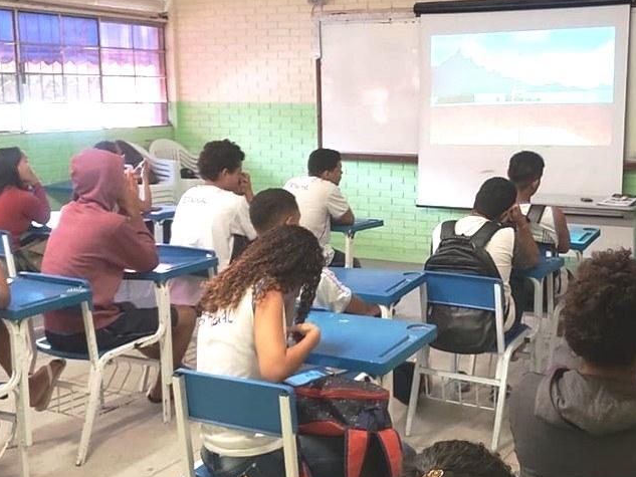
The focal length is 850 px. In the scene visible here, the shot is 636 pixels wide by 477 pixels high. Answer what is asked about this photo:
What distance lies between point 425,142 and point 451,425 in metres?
3.84

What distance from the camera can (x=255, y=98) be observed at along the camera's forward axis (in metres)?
8.34

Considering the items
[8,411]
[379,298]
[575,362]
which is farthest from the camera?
[8,411]

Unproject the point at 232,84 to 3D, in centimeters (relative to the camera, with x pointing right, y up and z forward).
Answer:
(-85, 153, 844)

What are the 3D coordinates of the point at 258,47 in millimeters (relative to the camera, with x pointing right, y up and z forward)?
(-572, 1848, 8206)

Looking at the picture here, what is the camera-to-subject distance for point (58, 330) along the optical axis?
3802 millimetres

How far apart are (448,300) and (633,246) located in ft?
9.89

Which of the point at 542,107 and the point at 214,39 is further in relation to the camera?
the point at 214,39

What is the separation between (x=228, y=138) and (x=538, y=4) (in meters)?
3.34

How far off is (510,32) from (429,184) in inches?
58.4

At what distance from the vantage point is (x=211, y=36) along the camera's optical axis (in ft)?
27.8

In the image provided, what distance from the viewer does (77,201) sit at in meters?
4.00

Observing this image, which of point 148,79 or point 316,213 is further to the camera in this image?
point 148,79

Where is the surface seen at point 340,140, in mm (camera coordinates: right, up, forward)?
(208, 922, 7912)

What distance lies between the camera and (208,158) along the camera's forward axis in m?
4.55

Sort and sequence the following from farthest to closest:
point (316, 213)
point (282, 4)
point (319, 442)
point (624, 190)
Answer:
point (282, 4)
point (624, 190)
point (316, 213)
point (319, 442)

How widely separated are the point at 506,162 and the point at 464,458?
20.4 feet

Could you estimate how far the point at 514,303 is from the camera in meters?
3.90

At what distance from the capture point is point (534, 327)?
418cm

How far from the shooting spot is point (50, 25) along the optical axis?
7593mm

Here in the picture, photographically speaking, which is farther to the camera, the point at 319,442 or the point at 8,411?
the point at 8,411

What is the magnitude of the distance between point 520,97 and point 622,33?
0.97 meters

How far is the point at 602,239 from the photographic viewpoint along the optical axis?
252 inches
